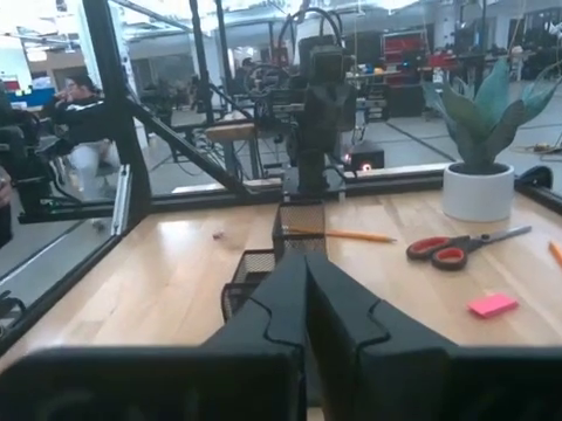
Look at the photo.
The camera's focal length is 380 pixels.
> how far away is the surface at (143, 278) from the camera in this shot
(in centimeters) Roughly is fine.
52 cm.
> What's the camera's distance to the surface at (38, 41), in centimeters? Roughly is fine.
425 cm.
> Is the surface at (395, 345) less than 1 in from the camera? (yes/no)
No.
